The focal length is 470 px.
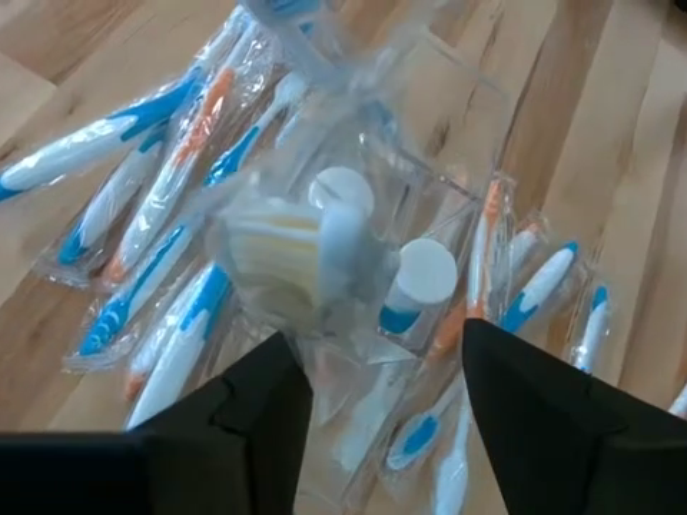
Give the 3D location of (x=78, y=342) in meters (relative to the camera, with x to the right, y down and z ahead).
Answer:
(-0.116, 0.037, 0.201)

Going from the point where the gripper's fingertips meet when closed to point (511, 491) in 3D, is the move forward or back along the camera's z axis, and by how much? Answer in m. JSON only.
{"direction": "back", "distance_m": 0.029}

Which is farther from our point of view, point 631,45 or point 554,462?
point 631,45

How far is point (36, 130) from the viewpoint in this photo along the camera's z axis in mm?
222

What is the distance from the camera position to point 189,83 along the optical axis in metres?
0.235

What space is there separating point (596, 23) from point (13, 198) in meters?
0.417

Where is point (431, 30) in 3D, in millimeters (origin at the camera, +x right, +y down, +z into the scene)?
(60, -154, 314)

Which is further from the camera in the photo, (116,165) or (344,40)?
(344,40)

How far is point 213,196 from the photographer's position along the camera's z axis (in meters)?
0.227

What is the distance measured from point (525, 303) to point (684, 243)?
6.02 inches

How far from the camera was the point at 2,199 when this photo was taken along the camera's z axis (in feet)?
0.636

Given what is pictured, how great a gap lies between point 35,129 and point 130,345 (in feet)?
0.379

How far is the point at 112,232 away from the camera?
0.210 meters

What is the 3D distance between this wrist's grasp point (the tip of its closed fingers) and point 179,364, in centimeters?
12.2

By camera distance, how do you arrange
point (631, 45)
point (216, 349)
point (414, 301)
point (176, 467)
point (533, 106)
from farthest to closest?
point (631, 45) > point (533, 106) > point (216, 349) > point (414, 301) > point (176, 467)

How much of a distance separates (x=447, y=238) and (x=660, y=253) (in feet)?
0.559

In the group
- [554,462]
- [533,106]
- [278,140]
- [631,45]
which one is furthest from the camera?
[631,45]

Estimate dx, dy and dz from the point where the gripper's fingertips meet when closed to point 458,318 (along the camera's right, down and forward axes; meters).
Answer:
(0.052, 0.013, 0.142)

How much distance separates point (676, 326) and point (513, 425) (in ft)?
0.980

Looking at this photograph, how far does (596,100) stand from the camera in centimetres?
34.2

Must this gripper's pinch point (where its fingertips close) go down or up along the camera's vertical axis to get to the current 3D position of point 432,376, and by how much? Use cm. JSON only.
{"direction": "down", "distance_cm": 4.3}

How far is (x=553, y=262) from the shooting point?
286 millimetres

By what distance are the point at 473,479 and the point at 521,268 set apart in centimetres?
12.3

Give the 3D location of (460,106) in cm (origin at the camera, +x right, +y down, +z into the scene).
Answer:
(7.6, -9.9, 30.3)

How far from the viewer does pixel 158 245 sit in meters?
0.215

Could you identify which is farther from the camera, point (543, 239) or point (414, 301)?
point (543, 239)

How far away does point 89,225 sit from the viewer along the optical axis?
206 millimetres
